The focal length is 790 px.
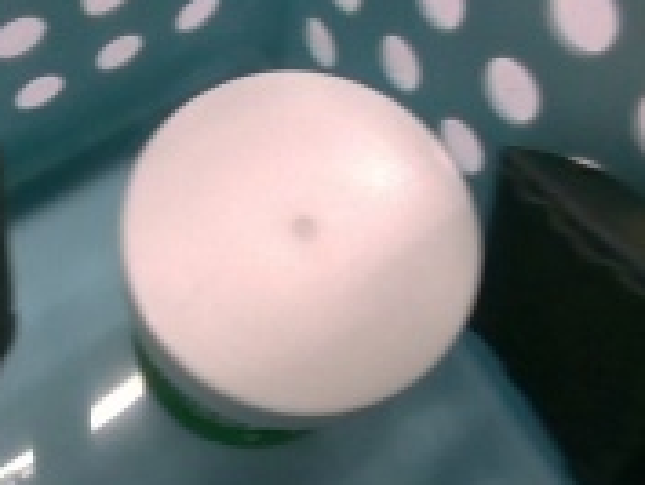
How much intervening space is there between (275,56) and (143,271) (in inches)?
2.93

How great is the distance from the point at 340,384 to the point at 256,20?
7.8cm

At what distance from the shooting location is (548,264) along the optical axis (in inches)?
3.33

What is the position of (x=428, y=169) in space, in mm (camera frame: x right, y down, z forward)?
(12, -8, 94)

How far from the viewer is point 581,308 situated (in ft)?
0.262

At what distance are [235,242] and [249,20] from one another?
0.065m

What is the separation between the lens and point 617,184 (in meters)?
0.089

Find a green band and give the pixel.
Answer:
(231, 424)

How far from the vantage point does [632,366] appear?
0.073m

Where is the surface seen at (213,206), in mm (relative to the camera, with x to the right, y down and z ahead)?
(-13, -4, 90)

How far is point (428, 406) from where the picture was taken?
14.1cm

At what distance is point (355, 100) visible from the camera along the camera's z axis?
0.096 m

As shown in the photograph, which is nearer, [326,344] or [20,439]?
[326,344]

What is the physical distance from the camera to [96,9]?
116 mm

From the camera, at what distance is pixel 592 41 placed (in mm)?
88

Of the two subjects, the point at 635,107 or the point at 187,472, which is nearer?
the point at 635,107

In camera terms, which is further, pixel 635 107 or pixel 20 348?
pixel 20 348

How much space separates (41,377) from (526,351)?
82mm
